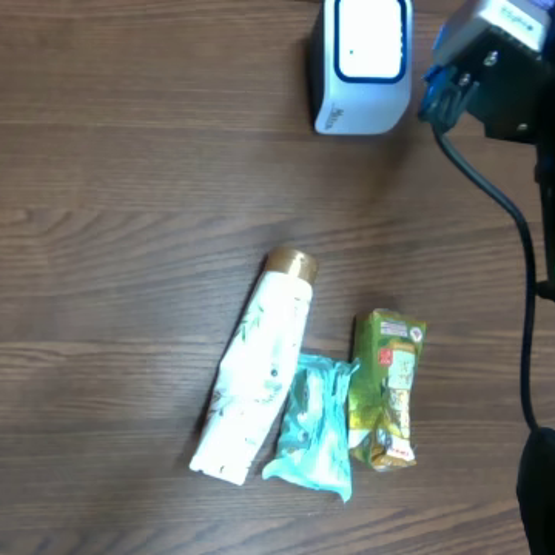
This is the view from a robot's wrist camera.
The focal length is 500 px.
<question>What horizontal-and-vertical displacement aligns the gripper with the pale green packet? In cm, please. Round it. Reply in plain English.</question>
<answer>The horizontal and vertical correction to target the pale green packet is 5 centimetres to the right and 26 centimetres down.</answer>
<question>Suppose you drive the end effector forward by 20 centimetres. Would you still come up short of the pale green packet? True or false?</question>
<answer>True</answer>
